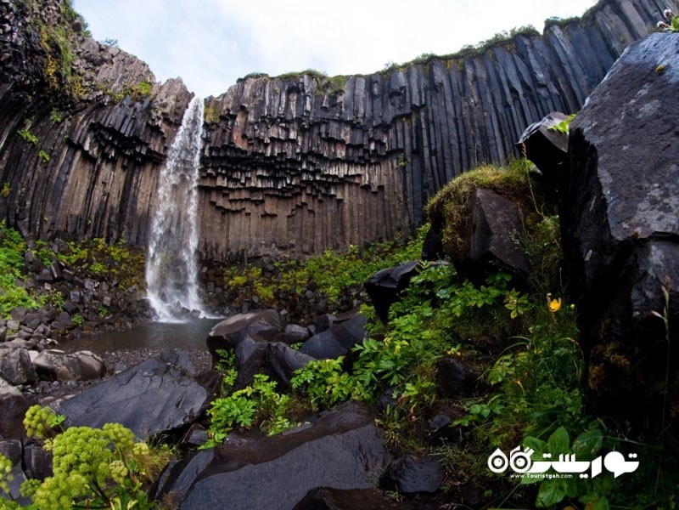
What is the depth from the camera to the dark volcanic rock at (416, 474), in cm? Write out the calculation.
Edge pixels: (382, 475), (444, 475)
Actual size parallel to the image plane ≈ 35.6 cm
Apparent size = 444 - 382 = 62 px
Focal length ≈ 410 px
Distance from the camera = focal length · actual size / apparent size = 410 · 35.6 / 62 = 235.4 cm
